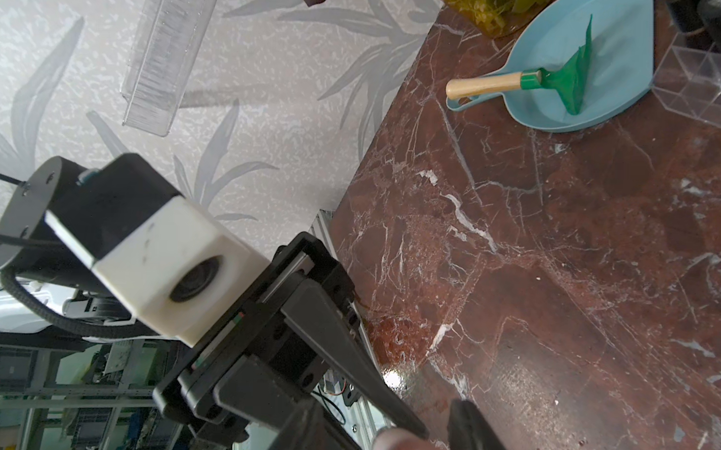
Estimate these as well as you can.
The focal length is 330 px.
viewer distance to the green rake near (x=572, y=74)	308 mm
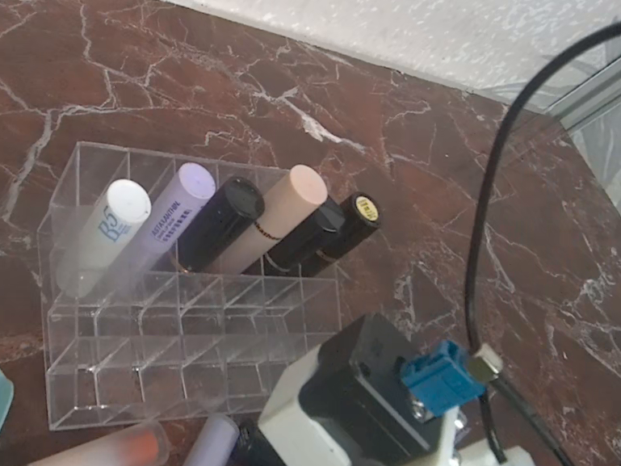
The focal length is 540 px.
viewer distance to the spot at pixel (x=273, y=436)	189 mm
